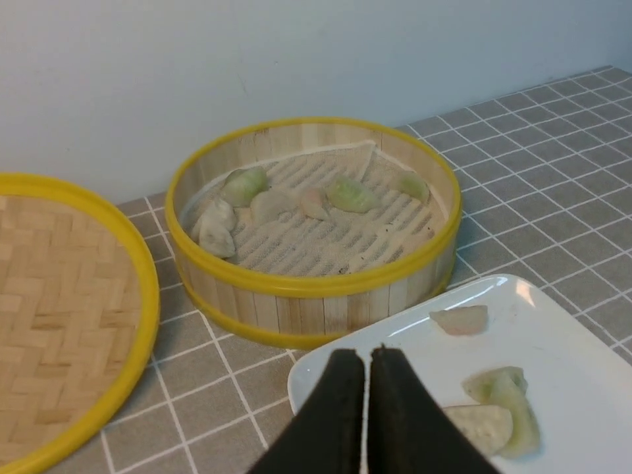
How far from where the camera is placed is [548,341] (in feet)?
1.525

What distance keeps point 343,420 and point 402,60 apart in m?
0.679

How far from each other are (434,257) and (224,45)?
31.3cm

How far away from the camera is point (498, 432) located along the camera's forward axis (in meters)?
0.378

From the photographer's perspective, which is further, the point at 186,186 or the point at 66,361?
the point at 186,186

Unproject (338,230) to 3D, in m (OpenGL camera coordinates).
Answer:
(0.020, 0.006, -0.550)

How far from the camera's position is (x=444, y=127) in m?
0.755

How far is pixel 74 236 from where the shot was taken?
20.33 inches

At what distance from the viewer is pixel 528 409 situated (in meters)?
0.395

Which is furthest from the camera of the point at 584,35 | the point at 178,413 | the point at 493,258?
the point at 584,35

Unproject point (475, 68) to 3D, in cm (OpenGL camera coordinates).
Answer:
(20.9, 22.2, -77.2)

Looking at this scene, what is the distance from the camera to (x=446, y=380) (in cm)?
44.0

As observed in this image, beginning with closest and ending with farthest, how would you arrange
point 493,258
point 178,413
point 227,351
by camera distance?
1. point 178,413
2. point 227,351
3. point 493,258

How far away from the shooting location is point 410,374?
101 mm

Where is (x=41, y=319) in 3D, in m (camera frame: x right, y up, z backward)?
(-0.213, -0.065, -0.482)

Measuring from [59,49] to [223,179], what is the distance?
0.179 meters

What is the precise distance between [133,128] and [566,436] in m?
0.485

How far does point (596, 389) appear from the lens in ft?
1.408

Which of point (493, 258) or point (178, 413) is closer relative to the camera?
point (178, 413)

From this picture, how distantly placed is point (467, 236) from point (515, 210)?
0.073 m

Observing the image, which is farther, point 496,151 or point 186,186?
point 496,151

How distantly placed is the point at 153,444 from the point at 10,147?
0.325 m

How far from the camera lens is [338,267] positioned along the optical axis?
1.678 ft
